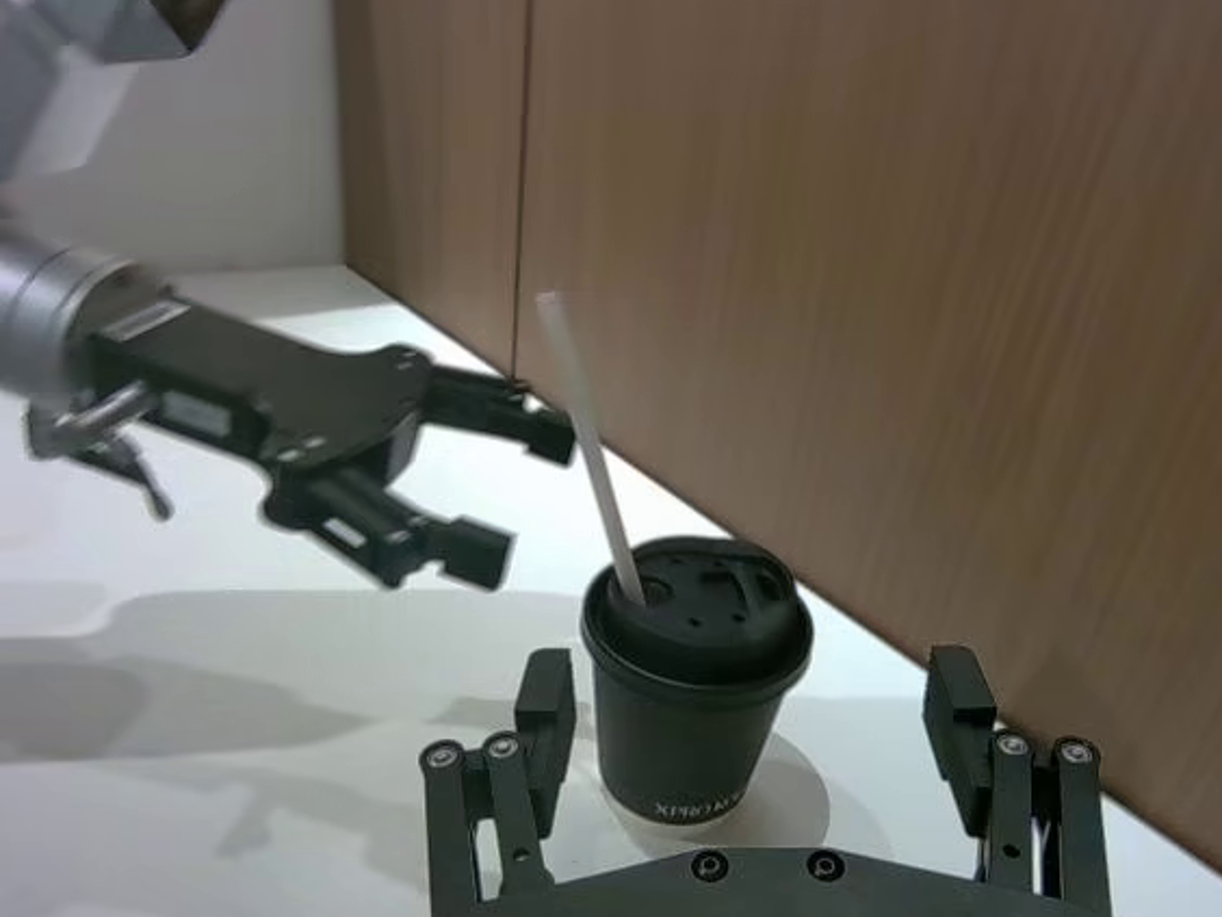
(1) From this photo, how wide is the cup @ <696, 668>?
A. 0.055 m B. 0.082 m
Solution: B
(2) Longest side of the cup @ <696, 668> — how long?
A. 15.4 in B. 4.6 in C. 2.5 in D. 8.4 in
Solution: B
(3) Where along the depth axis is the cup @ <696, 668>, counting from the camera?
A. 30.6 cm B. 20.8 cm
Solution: A
